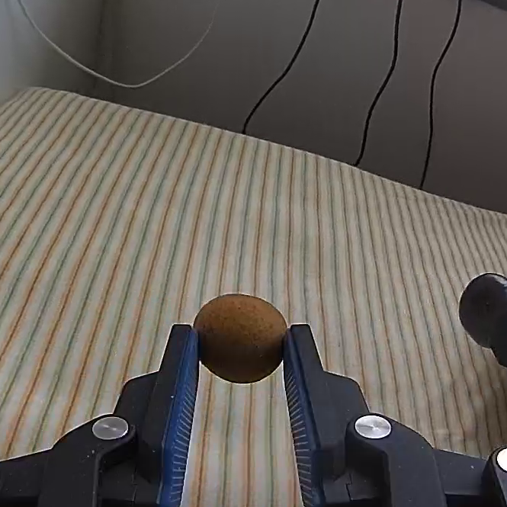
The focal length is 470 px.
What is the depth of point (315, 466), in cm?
7.2
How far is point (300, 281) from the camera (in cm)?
25.9
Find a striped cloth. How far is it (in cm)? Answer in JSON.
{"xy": [37, 245], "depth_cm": 23.0}
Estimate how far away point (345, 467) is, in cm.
7.3
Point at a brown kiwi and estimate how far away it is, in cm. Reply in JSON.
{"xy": [239, 338], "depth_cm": 11.6}
